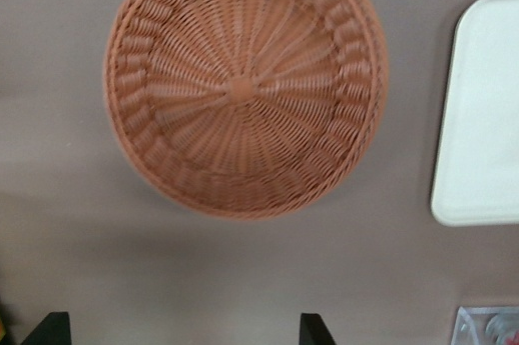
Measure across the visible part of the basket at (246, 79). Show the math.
Actual size ≈ 28.8 cm
Edge pixels: (104, 84), (387, 84)
Size in pixels = 387 - 104 = 283 px
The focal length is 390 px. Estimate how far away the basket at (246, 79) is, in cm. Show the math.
Distance = focal length × actual size / size in pixels = 390 × 28.8 / 283 = 39.7 cm
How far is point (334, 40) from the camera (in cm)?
40.9
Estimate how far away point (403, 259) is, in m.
0.531
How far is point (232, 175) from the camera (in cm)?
48.3
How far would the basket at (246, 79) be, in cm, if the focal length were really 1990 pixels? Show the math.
Distance = focal length × actual size / size in pixels = 1990 × 28.8 / 283 = 202.5 cm
